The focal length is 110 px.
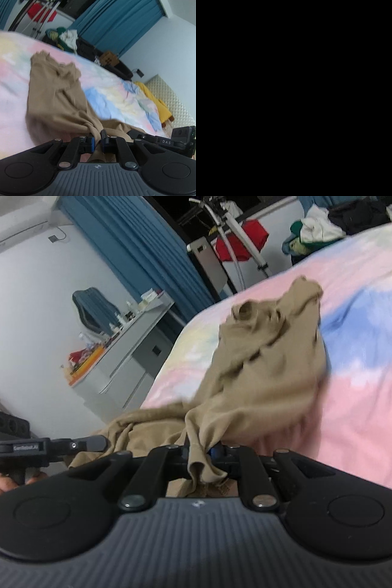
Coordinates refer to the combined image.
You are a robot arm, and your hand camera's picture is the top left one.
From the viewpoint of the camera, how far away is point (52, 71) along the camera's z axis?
1.497ft

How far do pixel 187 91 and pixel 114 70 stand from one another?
1.22 metres

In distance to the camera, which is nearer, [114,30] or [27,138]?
[27,138]

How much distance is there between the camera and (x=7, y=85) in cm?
26.9

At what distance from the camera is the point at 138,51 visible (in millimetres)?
2112

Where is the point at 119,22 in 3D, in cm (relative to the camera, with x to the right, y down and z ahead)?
(39.7, -141.2, 173.4)

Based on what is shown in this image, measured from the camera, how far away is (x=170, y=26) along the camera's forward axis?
5.381ft

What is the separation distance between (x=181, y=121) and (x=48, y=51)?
181.5 cm

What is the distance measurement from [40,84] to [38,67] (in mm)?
107

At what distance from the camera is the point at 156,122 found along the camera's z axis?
1.15 metres

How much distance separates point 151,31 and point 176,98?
1568mm

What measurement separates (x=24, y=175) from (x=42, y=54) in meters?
0.57

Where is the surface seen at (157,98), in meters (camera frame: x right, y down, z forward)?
(0.936, -0.002, 1.609)

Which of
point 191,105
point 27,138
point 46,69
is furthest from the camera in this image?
point 191,105

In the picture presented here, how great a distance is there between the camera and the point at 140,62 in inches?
80.99

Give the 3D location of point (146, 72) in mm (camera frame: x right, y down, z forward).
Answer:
(897, -491, 1920)

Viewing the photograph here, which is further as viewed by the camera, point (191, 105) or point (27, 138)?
point (191, 105)

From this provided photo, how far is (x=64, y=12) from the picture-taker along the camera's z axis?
1349 millimetres

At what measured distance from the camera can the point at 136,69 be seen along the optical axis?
2078 millimetres

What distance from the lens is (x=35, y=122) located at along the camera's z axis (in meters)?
0.27

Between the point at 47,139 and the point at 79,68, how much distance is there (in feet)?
1.91

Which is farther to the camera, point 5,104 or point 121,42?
point 121,42

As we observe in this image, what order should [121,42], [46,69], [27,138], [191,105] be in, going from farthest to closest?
[121,42] > [191,105] > [46,69] > [27,138]
